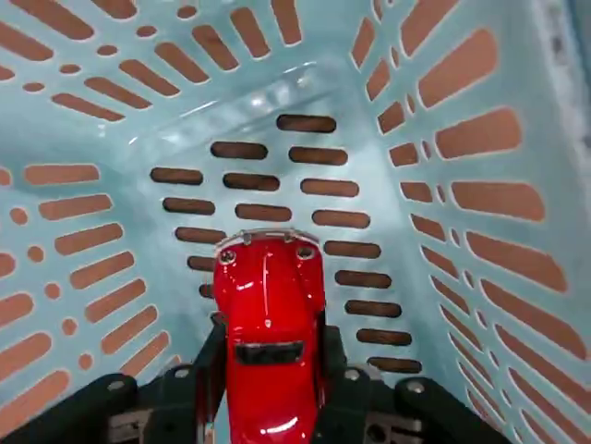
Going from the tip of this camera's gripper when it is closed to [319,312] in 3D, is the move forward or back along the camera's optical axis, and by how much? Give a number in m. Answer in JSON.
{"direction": "back", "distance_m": 0.019}

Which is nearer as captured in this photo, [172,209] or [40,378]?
[40,378]

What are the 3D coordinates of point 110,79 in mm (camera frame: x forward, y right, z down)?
(172, -90, -72)

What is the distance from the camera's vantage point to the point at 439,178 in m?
0.15

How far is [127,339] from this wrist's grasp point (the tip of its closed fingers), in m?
0.10

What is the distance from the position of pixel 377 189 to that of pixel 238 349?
0.477ft

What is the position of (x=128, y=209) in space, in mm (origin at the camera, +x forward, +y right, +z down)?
(239, -112, -12)

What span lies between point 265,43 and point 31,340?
181mm

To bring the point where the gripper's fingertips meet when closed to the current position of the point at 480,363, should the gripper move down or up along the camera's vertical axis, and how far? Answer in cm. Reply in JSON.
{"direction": "down", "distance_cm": 2.0}

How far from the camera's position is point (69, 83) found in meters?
0.16

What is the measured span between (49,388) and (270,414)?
4.12 inches

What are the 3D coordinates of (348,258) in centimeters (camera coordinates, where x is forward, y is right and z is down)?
(24.0, 3.4, 2.1)

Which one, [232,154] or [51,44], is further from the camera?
[232,154]

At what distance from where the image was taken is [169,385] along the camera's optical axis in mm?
102

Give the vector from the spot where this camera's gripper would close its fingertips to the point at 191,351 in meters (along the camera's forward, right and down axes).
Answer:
(0.095, -0.066, 0.037)

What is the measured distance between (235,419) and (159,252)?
15.4 cm

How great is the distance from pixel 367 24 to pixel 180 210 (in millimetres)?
162

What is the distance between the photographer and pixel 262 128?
0.23 meters

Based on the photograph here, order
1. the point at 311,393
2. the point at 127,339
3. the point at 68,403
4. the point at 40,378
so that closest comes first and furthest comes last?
1. the point at 68,403
2. the point at 311,393
3. the point at 40,378
4. the point at 127,339

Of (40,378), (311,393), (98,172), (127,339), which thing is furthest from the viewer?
(98,172)

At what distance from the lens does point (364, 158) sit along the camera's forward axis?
8.99 inches

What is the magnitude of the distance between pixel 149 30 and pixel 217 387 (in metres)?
0.14

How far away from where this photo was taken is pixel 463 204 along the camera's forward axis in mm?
136

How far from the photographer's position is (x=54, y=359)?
161 mm

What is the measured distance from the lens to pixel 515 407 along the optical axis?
0.16 m

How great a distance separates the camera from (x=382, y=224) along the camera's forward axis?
0.767 feet
